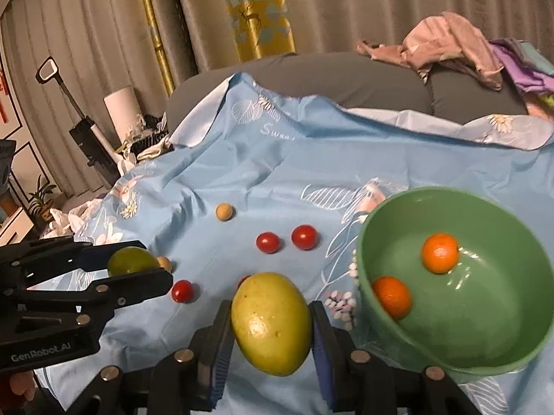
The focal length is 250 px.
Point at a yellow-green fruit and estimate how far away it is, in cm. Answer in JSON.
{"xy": [272, 324], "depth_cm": 9.2}
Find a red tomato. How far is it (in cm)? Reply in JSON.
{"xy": [304, 236], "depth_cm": 30.0}
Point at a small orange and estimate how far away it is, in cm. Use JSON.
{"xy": [391, 292], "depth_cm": 20.3}
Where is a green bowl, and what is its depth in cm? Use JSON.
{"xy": [476, 320], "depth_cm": 19.0}
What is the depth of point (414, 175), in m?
0.369
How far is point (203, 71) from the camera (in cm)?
88.5
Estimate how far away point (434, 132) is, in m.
0.426
